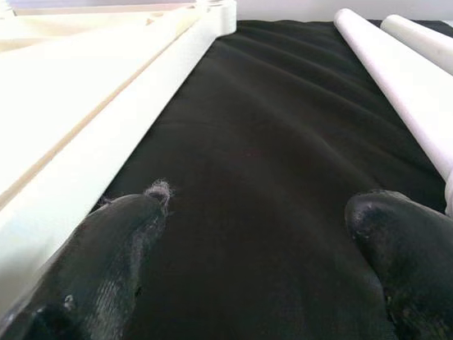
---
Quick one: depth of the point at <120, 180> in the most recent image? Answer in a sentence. That's 18.6 cm.
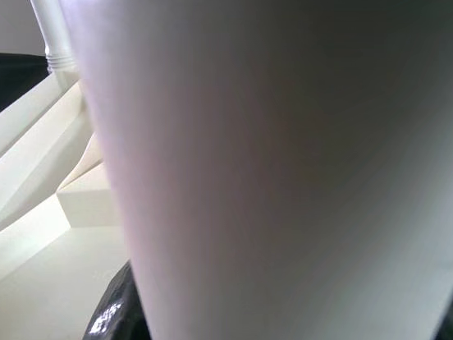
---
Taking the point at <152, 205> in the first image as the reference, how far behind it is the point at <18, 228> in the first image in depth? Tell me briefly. Just about 2.4 cm.
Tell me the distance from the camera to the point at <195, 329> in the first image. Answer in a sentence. Its depth is about 11.9 cm.
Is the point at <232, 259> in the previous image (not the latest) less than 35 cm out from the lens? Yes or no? yes
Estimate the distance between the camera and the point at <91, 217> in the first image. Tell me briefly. About 7.9 cm.
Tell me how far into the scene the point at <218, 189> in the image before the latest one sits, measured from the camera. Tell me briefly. 18.4 cm.
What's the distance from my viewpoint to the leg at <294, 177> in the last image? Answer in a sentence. The leg at <294, 177> in the last image sits about 5.3 cm away.
